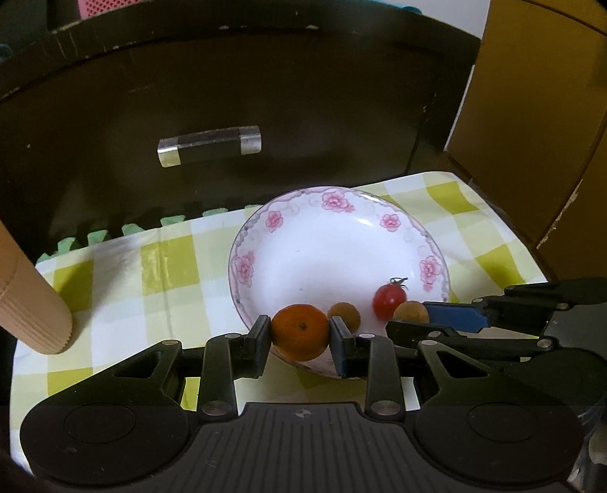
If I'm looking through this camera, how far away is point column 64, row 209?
approximately 22.2 cm
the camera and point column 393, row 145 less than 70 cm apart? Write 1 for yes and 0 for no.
1
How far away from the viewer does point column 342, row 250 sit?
approximately 26.6 cm
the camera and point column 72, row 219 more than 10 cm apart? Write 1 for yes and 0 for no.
1
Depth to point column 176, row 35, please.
approximately 15.6 cm
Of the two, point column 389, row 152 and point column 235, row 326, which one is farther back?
point column 389, row 152
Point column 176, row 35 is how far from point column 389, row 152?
approximately 24.9 cm
